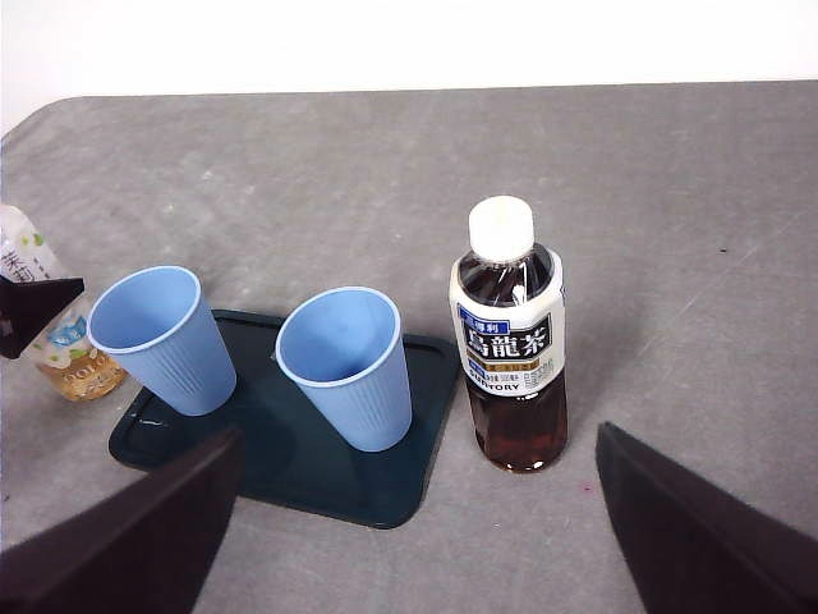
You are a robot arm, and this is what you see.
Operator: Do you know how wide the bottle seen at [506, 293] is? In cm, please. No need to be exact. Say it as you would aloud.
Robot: six centimetres
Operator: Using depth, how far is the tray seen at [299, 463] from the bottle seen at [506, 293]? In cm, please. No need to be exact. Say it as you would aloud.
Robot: twenty-three centimetres
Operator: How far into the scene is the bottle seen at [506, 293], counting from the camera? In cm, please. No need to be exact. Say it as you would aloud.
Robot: twenty-eight centimetres
